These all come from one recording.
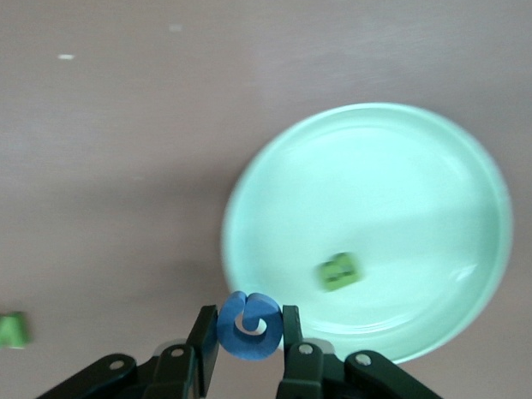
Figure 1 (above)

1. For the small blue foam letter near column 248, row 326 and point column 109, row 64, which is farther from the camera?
point column 109, row 64
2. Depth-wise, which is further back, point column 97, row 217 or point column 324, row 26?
point column 97, row 217
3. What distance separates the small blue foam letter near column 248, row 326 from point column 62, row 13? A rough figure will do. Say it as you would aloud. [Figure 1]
two hundred forty-three millimetres
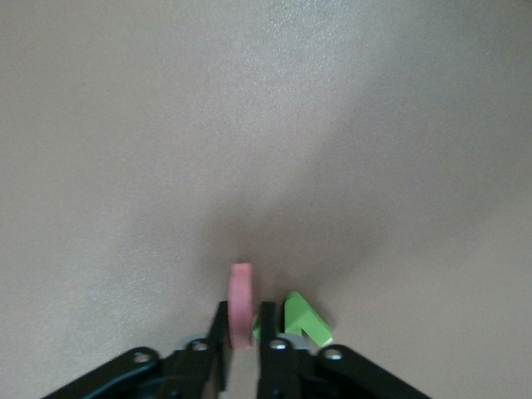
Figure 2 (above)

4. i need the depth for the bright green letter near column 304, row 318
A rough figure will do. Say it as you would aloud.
one hundred fifty-six millimetres
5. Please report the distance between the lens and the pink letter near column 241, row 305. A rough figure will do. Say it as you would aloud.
one hundred forty-one millimetres
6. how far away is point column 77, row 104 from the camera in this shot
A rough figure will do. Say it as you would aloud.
one hundred fifty-seven millimetres
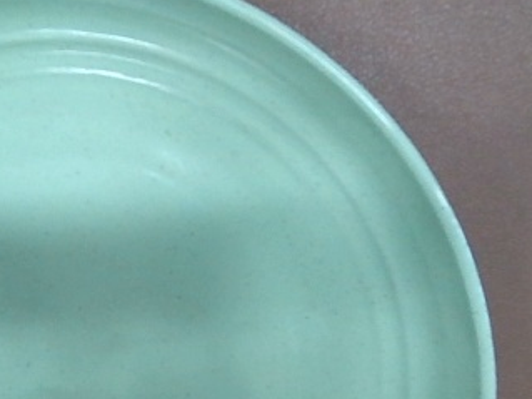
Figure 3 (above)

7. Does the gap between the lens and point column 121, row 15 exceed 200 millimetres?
no
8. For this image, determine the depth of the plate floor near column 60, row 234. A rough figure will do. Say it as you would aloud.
one hundred fifty-five millimetres
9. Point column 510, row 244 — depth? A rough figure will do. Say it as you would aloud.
one hundred sixty-three millimetres
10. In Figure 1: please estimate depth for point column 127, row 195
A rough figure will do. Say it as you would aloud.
two hundred fifty-seven millimetres
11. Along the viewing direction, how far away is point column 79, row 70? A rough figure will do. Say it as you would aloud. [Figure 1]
two hundred thirty-eight millimetres
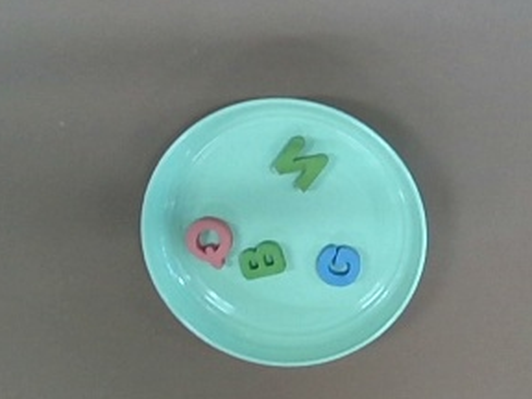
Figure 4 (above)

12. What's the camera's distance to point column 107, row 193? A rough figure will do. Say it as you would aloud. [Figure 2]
one hundred sixty-three millimetres
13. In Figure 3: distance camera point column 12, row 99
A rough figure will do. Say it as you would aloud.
one hundred fifty-one millimetres
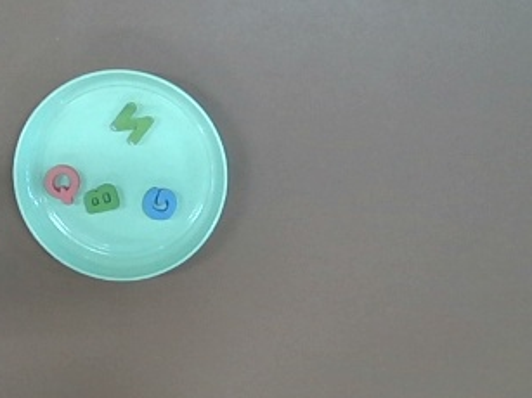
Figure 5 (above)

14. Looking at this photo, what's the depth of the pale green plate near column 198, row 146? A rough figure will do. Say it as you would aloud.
six hundred twenty-six millimetres
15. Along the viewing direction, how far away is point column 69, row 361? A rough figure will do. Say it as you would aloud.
six hundred sixty-three millimetres
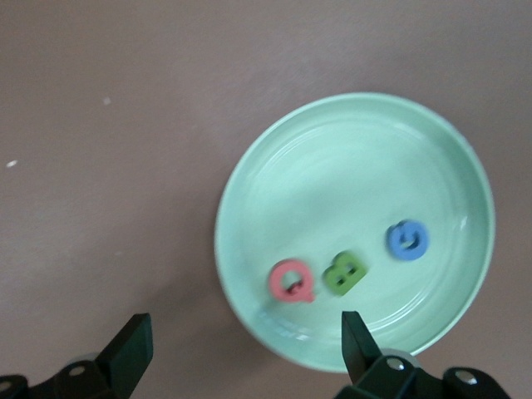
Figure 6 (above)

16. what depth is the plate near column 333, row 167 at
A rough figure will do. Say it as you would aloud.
two hundred thirty-nine millimetres
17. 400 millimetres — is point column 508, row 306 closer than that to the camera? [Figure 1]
yes
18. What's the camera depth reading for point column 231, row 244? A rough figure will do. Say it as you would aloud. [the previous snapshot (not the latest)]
six hundred fifty-five millimetres
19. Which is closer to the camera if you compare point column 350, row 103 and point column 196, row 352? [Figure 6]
point column 350, row 103
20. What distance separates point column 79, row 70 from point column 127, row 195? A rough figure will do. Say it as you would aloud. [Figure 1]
ninety-five millimetres
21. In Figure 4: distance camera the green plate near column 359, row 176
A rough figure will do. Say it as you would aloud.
five hundred two millimetres
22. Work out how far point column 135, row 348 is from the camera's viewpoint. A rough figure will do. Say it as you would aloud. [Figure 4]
five hundred seventy-nine millimetres
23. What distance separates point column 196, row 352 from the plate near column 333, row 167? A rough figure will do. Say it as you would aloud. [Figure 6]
one hundred seventy-nine millimetres
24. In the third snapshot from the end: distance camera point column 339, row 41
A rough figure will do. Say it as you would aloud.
four hundred eighty-one millimetres
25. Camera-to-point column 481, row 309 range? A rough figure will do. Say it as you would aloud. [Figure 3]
one hundred thirty-six millimetres
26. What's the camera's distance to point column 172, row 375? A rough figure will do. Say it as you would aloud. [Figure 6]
two hundred fifty-four millimetres
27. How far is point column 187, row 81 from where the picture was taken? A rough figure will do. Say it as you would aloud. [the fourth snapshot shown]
five hundred eight millimetres
